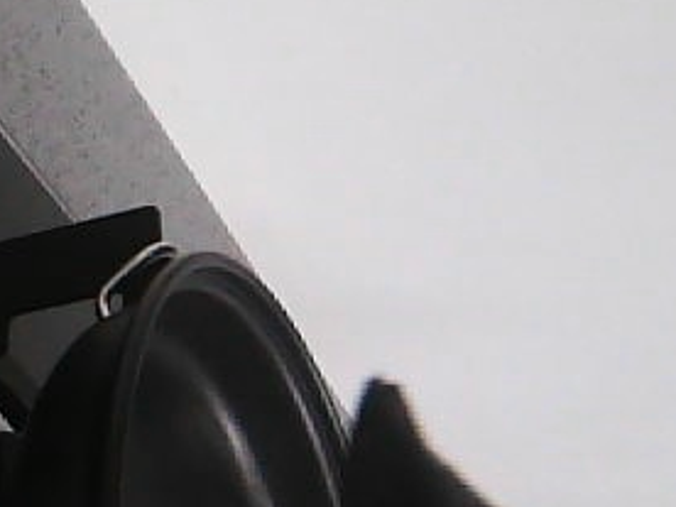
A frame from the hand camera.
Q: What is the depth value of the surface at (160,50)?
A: 46 cm
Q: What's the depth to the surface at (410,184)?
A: 52 cm
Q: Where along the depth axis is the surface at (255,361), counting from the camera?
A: 28 cm
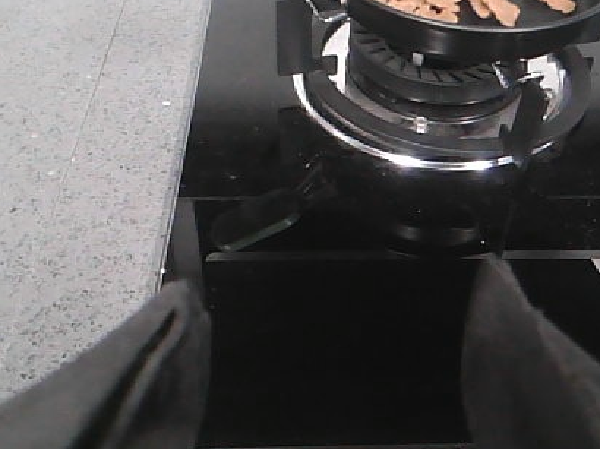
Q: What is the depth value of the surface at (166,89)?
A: 44 cm
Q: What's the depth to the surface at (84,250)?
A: 35 cm
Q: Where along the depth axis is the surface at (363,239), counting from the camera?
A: 35 cm
